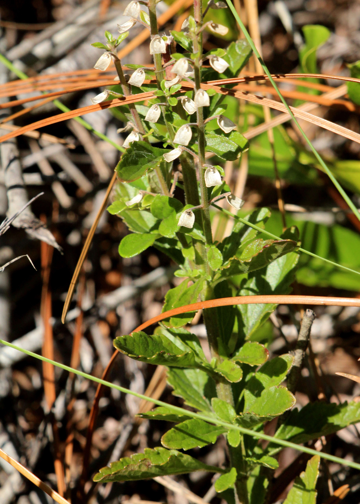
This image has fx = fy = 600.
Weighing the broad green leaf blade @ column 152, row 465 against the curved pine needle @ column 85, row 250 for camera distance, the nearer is the broad green leaf blade.
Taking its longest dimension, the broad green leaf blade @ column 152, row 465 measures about 4 cm.
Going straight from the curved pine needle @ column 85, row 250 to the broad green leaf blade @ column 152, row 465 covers 9 cm.
